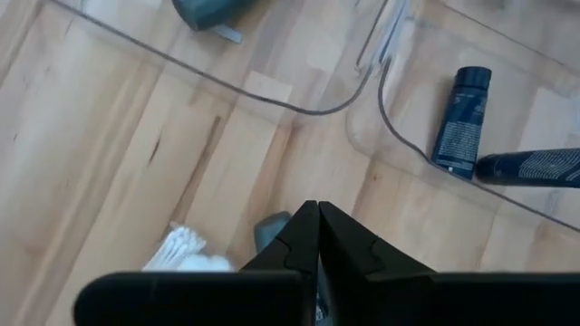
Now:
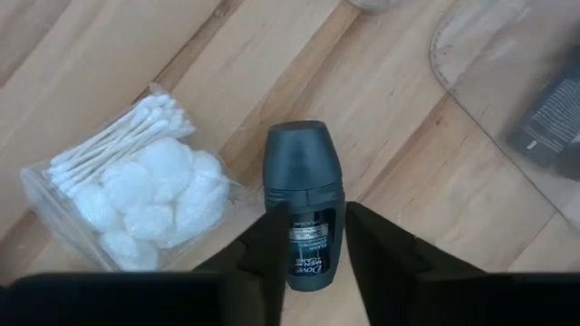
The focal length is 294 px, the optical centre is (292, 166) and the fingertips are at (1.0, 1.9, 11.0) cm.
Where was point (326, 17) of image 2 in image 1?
[271, 140]
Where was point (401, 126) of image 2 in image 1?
[348, 191]
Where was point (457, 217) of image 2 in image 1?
[418, 242]
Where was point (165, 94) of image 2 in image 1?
[181, 226]
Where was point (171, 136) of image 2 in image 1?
[192, 253]
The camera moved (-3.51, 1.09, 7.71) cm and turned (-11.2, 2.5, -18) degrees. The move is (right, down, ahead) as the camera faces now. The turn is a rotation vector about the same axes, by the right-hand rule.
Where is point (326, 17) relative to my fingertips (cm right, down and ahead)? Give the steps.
Same point in image 1: (271, 140)
Lens distortion: small
Without the rotation = (271, 140) rotated by (11.2, -2.5, 18) degrees = (276, 73)
Shift in y = 73 - 17 = 56 px
Pixels from centre = 73 - 166 = -93 px
Depth = (focal length * move down - pixels from centre * move ahead) / shift = (294 * 1.09 - (-93) * 7.71) / 56 = (320.46 - (-717.03)) / 56 = 1037.49 / 56 = 18.5 cm
Right of the camera = (x - centre x) * depth / focal length = (326 - 292) * 18.5 / 294 = 2.1 cm
Down from the camera = (y - centre y) * depth / focal length = (17 - 166) * 18.5 / 294 = -9.4 cm
Offset = (right, down, depth) - fingertips = (2.1, -9.4, 18.5) - (1.0, 1.9, 11.0) = (1.1, -11.3, 7.5) cm
Between the fingers? no
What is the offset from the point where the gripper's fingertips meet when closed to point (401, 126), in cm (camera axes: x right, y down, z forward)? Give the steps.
Same point in image 1: (348, 191)
Lens distortion: small
Without the rotation = (348, 191) rotated by (11.2, -2.5, 18) degrees = (333, 148)
Shift in x = 333 - 401 = -68 px
Pixels from centre = 333 - 292 = 41 px
Depth = (focal length * move right - pixels from centre * move ahead) / shift = (294 * (-3.51) - 41 * 7.71) / (-68) = (-1031.94 - 316.11) / (-68) = -1348.05 / (-68) = 19.8 cm
Right of the camera = (x - centre x) * depth / focal length = (401 - 292) * 19.8 / 294 = 7.3 cm
Down from the camera = (y - centre y) * depth / focal length = (126 - 166) * 19.8 / 294 = -2.7 cm
Offset = (right, down, depth) - fingertips = (7.3, -2.7, 19.8) - (1.0, 1.9, 11.0) = (6.3, -4.6, 8.8) cm
Between the fingers? no
